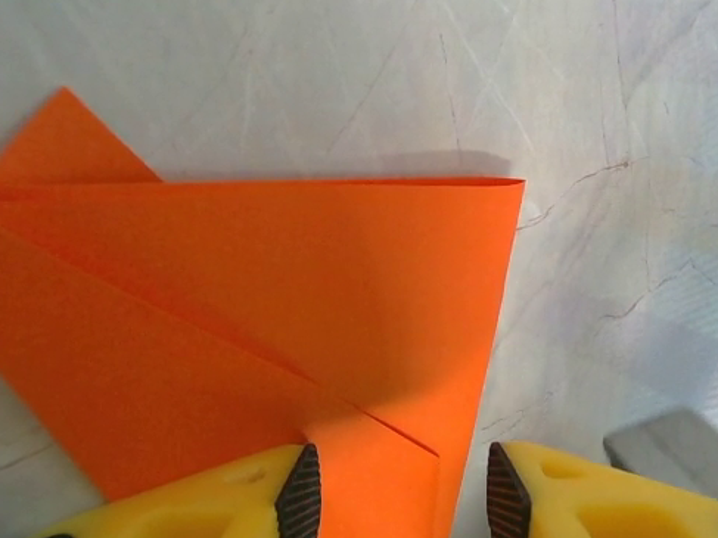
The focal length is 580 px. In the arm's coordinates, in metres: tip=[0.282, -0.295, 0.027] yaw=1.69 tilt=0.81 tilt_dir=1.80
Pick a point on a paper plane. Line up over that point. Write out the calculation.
Paper plane: pixel (227, 295)
Spot straight below the gripper: (357, 442)
Error right in the picture ≈ -0.021 m
Error up in the picture ≈ 0.036 m
Picture right, in the arm's axes = (cos(yaw), sin(yaw)) = (cos(1.69), sin(1.69)) = (-0.119, 0.993)
Picture up, in the arm's axes = (-sin(yaw), cos(yaw)) = (-0.993, -0.119)
Move = error right * picture right + error up * picture up = -0.021 * (-0.119, 0.993) + 0.036 * (-0.993, -0.119) = (-0.033, -0.025) m
Goal = tip + move = (0.282, -0.295) + (-0.033, -0.025) = (0.249, -0.320) m
Distance to move = sqrt((-0.033)^2 + (-0.025)^2) = 0.041 m
Lined up before moving (within 0.02 m)? 0.041 >= 0.02, so no
